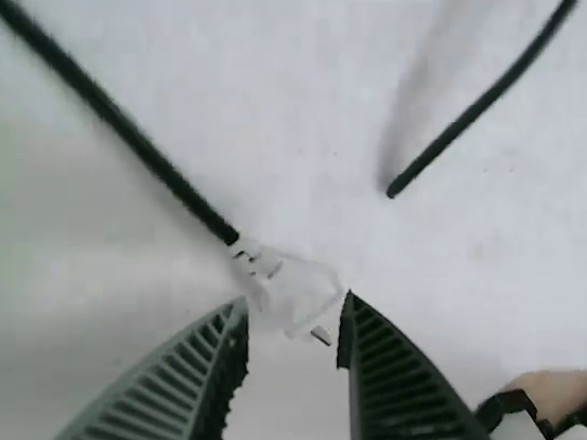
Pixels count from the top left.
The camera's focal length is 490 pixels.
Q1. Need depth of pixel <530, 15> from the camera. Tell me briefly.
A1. Roughly 13.0cm from the viewpoint.

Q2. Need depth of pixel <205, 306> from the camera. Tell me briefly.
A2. Roughly 17.2cm from the viewpoint.

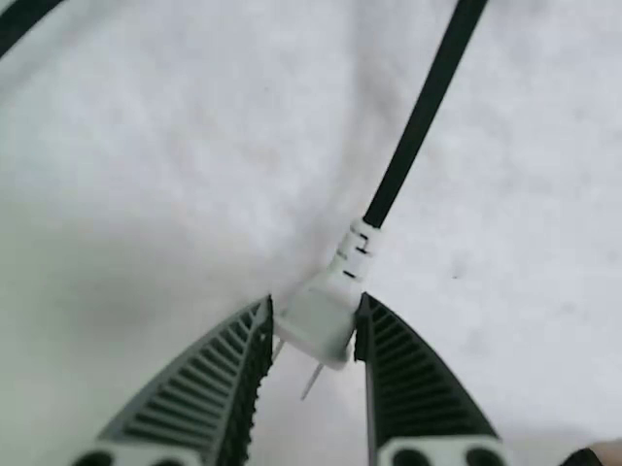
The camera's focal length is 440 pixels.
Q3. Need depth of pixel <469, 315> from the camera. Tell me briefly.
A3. Roughly 15.6cm from the viewpoint.

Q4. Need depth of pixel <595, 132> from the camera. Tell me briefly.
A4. Roughly 12.5cm from the viewpoint.

